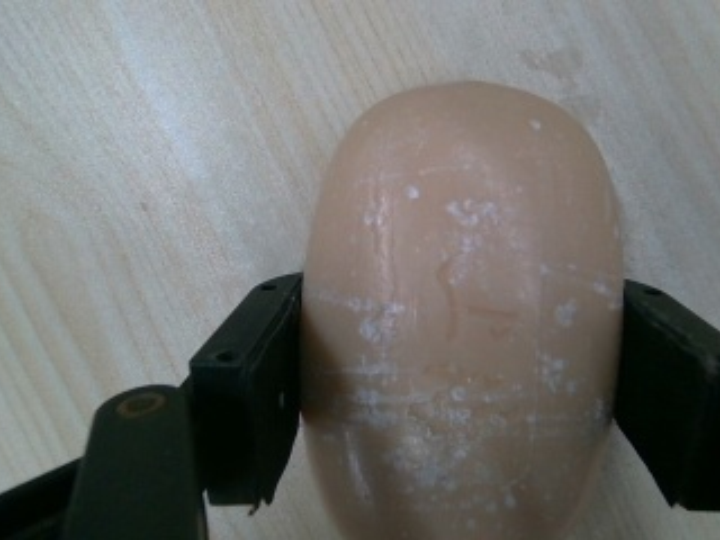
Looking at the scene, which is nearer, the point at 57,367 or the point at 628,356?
the point at 628,356

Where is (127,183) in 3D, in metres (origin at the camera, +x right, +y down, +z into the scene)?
(-0.050, -0.019, 0.111)

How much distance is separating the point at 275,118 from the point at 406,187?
1.83 inches

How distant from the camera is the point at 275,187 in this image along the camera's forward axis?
108mm

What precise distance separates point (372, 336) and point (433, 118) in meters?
0.035

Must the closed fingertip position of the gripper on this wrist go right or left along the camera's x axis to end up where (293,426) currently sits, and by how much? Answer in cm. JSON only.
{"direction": "left", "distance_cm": 3.0}

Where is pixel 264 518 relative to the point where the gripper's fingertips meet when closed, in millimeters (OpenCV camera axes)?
(-41, 50, 2)

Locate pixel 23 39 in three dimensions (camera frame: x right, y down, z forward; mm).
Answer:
(-71, -49, 111)

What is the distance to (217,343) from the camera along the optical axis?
0.072 meters

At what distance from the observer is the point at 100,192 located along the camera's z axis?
11.2 centimetres

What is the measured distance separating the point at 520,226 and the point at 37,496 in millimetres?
73

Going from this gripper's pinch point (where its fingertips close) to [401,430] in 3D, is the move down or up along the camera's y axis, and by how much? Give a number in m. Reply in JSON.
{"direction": "down", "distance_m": 0.018}

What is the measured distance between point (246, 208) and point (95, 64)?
4.4cm

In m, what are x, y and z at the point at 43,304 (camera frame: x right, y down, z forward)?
(-0.070, 0.008, 0.115)

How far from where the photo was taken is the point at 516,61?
0.100 metres

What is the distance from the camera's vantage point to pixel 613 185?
100mm

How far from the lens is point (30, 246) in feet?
0.374

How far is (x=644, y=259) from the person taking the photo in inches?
3.95

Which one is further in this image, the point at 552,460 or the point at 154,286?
the point at 154,286

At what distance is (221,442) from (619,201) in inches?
3.52

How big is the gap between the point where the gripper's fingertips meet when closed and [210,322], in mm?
52

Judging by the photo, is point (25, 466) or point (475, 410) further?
point (25, 466)

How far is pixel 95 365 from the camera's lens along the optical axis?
115 mm

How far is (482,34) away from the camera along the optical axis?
100 mm
